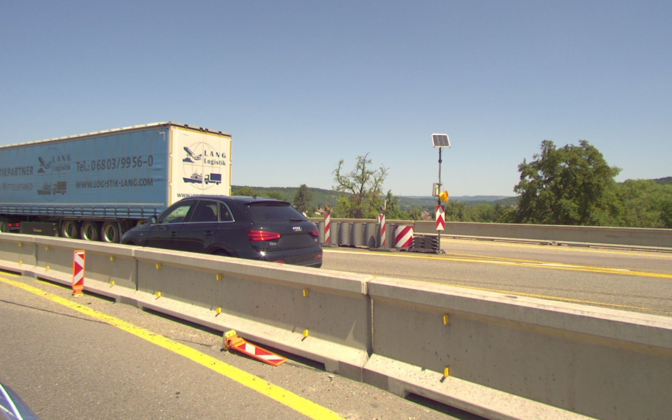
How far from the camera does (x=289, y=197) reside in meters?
6.75

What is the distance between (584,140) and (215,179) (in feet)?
170

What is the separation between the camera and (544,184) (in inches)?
2023

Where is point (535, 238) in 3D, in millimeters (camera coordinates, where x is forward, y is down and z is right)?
(17852, 1188, 8524)

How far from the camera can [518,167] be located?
51.5 meters

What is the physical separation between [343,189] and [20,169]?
133ft

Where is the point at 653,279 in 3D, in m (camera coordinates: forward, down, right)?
(8.22, 1.33, 6.25)

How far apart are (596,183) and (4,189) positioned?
51527mm

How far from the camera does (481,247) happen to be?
1630 centimetres

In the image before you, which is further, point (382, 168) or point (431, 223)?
point (382, 168)

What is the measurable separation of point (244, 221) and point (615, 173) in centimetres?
5195

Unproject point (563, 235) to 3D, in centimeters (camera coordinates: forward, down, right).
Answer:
(1702, 101, 929)

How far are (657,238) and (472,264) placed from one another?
9149 millimetres

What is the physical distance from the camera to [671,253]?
14016 millimetres

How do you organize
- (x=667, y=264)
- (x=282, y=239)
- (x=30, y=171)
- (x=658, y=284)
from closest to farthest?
(x=282, y=239), (x=658, y=284), (x=667, y=264), (x=30, y=171)

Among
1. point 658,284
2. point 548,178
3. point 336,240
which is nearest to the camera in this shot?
point 336,240

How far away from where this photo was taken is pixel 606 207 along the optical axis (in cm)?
5152

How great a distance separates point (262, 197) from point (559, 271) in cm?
671

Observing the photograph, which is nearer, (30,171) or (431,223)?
(30,171)

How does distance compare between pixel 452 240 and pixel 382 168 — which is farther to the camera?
pixel 382 168

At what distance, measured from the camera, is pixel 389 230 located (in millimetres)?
13670

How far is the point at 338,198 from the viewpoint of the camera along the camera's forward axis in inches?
2167

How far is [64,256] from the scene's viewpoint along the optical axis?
7573 millimetres
